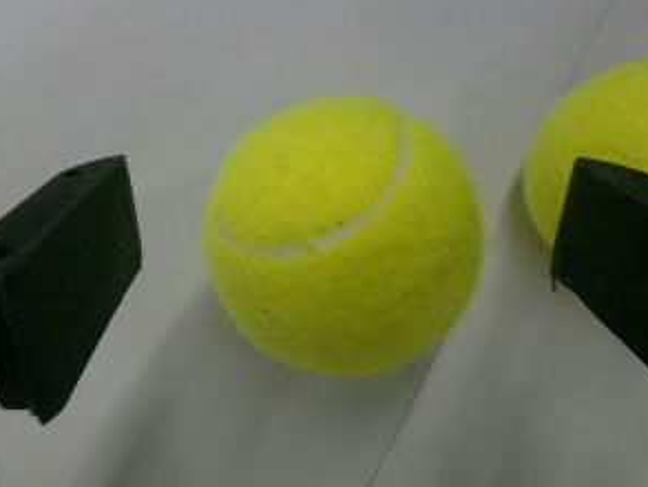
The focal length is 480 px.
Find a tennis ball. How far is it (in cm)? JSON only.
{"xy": [343, 222], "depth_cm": 8.9}
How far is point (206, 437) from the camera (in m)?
0.128
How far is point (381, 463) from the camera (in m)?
0.132
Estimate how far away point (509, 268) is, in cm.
16.0
